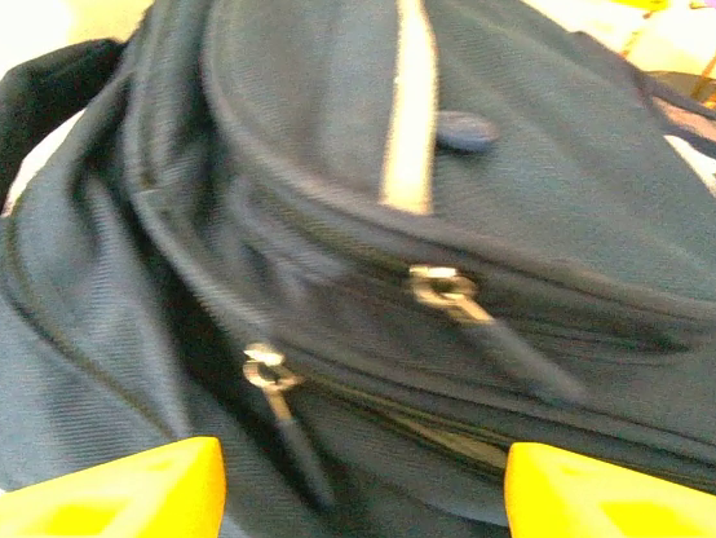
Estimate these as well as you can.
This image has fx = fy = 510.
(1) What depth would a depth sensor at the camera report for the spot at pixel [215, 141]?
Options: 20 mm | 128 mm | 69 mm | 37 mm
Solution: 128 mm
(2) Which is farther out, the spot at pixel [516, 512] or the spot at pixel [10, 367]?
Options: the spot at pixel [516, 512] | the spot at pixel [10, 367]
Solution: the spot at pixel [10, 367]
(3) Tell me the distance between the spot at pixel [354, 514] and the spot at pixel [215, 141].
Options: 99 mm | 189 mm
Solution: 99 mm
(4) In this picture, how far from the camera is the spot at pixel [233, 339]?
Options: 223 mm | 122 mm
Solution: 122 mm
